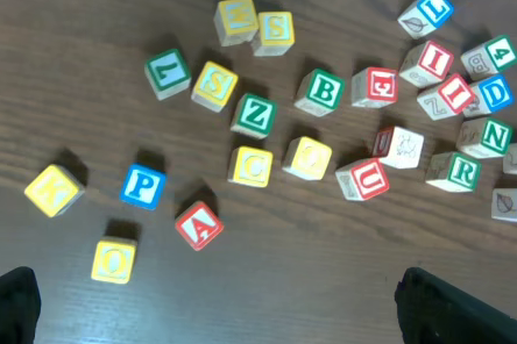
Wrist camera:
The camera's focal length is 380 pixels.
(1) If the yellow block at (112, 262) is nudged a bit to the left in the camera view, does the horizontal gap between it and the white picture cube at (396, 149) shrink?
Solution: no
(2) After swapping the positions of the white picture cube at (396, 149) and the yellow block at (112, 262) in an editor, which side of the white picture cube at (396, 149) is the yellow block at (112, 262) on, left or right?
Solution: right
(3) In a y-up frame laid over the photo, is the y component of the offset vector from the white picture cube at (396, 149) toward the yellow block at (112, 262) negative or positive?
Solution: negative
